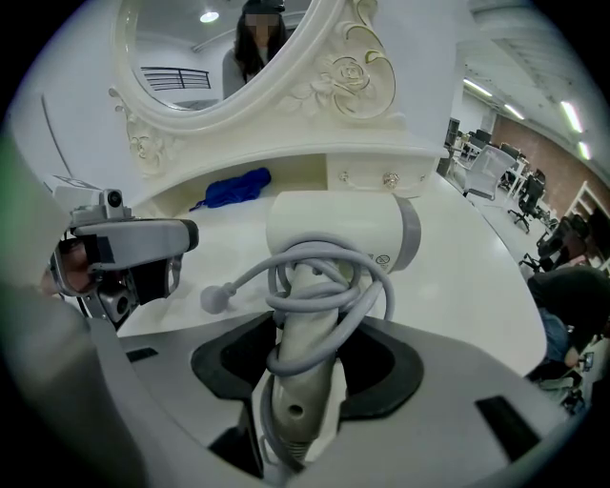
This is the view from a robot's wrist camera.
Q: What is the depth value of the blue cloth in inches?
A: 10.6 in.
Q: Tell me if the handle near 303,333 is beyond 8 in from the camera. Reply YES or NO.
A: NO.
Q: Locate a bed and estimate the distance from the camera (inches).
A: I don't see a bed.
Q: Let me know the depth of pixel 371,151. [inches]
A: 5.9 in.
